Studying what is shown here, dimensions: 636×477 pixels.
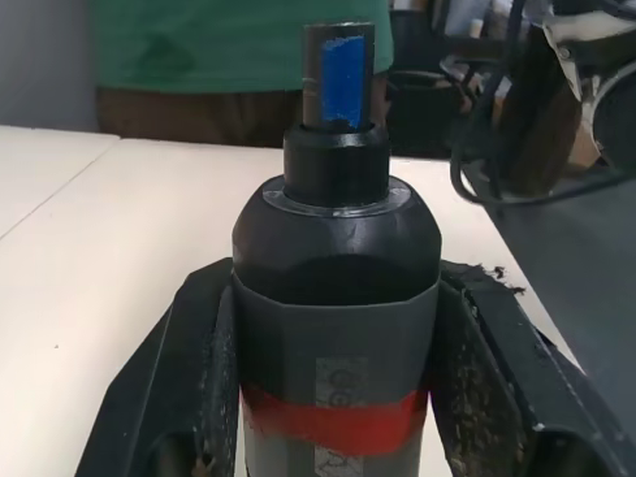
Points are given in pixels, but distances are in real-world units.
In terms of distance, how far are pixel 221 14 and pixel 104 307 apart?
35.0 cm

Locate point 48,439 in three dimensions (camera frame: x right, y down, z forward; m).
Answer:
(-0.122, 0.092, 0.226)

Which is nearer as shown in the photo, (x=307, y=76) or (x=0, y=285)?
(x=307, y=76)

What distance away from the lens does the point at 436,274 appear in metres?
0.078

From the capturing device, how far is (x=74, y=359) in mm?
271

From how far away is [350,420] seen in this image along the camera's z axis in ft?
0.255

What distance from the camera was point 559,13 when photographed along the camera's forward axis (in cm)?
24.1

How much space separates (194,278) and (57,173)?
471 mm

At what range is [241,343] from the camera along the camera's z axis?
0.267ft

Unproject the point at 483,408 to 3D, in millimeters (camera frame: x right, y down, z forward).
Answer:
(21, 22, 68)

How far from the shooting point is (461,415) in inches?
2.97

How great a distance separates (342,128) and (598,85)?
22.1 cm

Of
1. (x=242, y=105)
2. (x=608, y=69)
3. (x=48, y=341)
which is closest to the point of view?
(x=608, y=69)

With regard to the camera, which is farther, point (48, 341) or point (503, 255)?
point (503, 255)

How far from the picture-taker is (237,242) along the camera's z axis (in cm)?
8.0

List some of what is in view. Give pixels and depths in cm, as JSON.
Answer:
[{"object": "screwdriver", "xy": [334, 303], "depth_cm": 7.2}]

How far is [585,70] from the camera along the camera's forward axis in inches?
9.68

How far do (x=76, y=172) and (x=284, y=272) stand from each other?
0.486 m
